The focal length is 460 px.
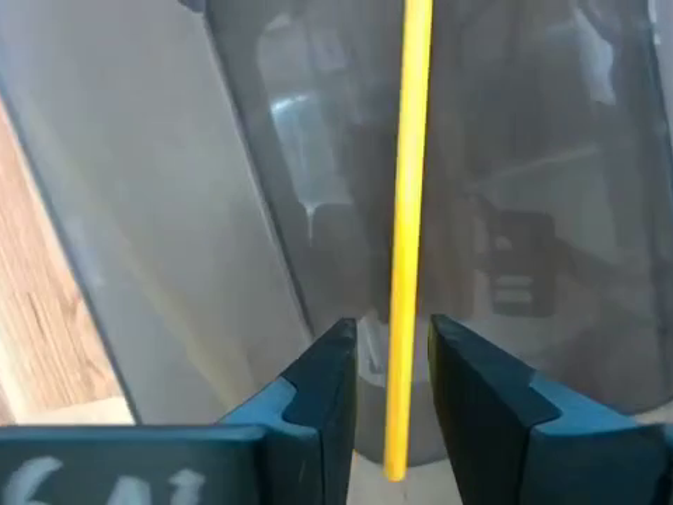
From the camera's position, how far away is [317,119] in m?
0.14

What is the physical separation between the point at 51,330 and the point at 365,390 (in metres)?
0.11

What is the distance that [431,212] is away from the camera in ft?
0.47

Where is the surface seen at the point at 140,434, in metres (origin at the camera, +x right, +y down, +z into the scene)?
(-0.015, 0.014, 0.035)

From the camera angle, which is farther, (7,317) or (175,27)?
(7,317)

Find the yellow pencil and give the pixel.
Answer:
[410, 211]

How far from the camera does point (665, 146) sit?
5.29 inches

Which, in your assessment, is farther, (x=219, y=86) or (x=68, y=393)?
(x=68, y=393)

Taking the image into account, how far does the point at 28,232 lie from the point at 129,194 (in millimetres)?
38

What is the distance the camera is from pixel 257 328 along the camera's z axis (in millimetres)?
155

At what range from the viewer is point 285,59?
137mm

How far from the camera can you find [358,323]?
0.15 metres

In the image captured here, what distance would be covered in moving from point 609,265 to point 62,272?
180mm

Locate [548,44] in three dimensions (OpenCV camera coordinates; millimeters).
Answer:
(62, -61, 131)

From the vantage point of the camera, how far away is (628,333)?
0.475 ft

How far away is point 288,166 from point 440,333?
0.08 metres

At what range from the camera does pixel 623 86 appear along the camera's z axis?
132mm
